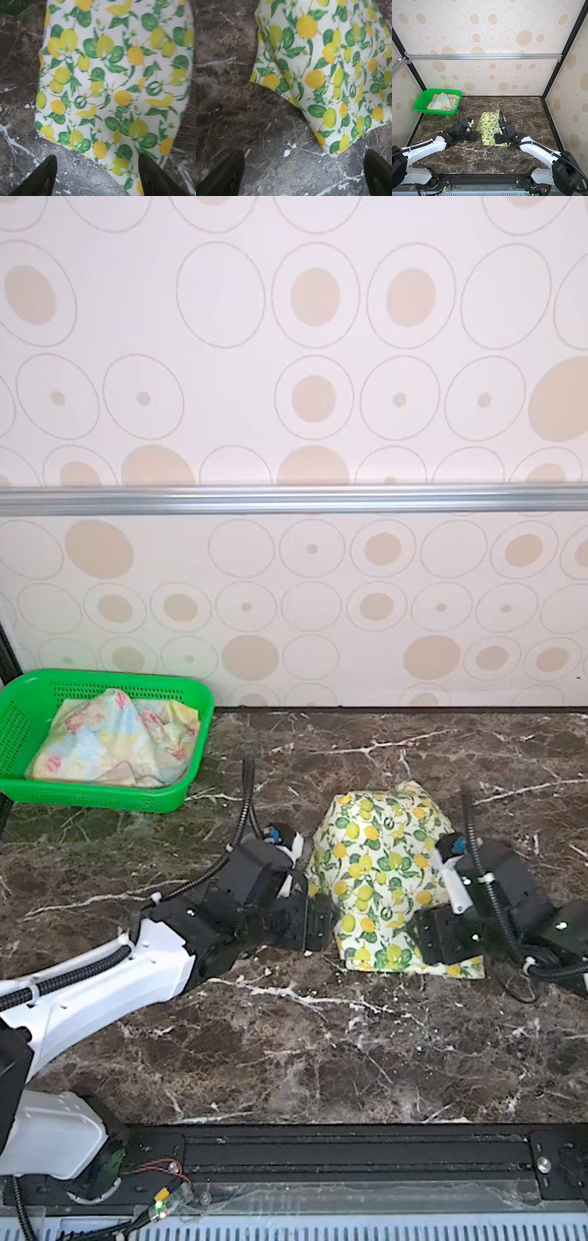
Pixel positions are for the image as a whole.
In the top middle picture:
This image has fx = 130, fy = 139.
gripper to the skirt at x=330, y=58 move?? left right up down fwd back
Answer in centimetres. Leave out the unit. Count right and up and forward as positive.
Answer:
[3.3, 4.5, 8.4]
